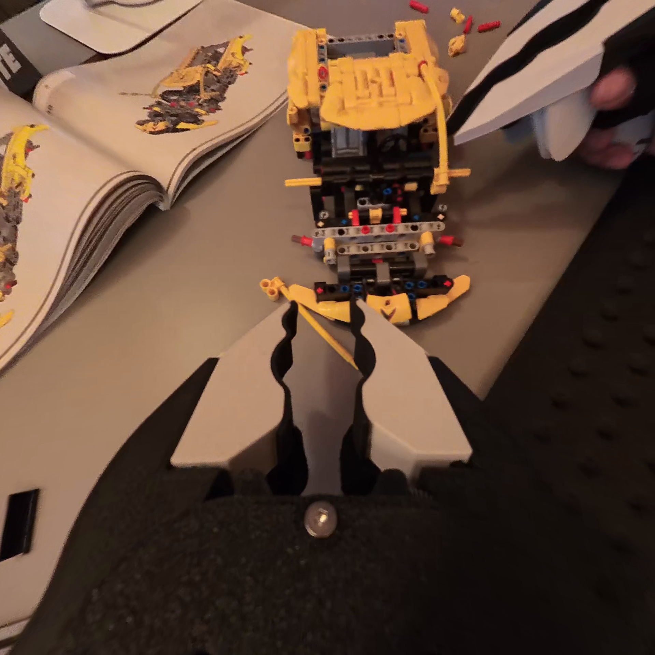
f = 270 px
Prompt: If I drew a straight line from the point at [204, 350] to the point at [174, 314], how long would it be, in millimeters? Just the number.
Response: 38

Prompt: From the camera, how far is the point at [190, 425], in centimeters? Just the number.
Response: 7.1

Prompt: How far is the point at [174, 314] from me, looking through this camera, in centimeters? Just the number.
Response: 19.8

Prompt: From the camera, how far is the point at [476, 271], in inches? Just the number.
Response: 7.8

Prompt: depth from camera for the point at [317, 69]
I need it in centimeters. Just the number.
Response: 20.5

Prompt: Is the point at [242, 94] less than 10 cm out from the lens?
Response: no

